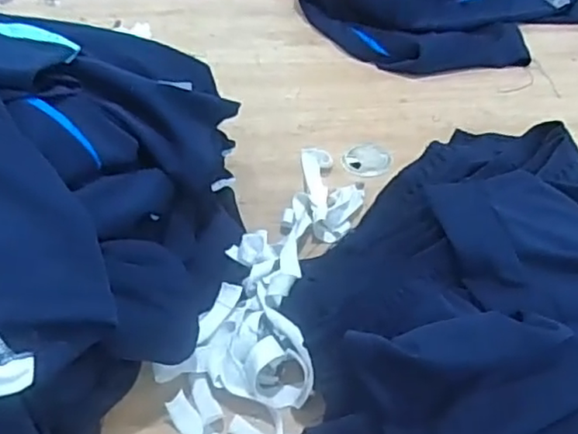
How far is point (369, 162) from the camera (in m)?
0.809
